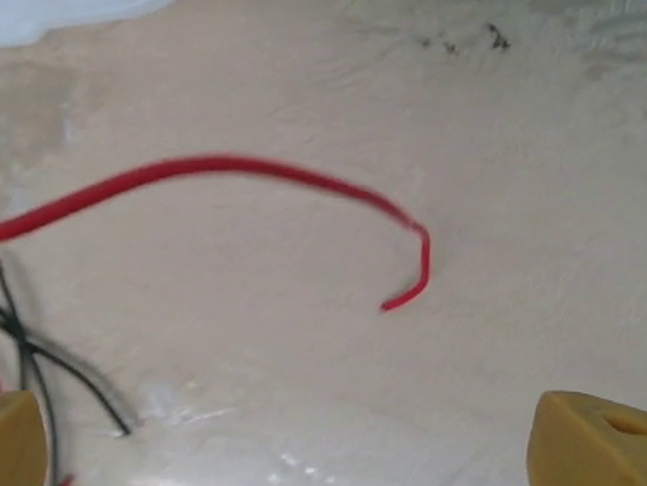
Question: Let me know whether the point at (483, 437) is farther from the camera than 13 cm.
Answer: yep

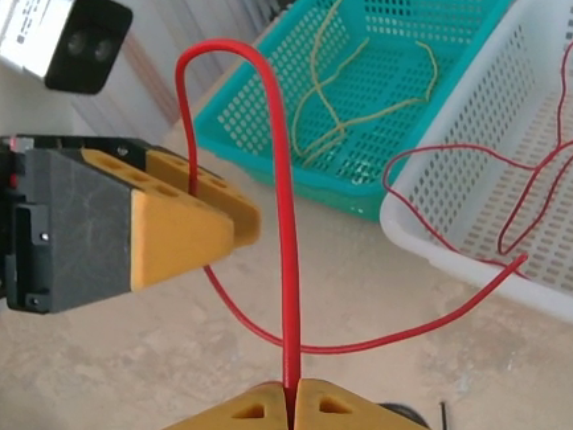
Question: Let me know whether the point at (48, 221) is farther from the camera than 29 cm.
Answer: nope

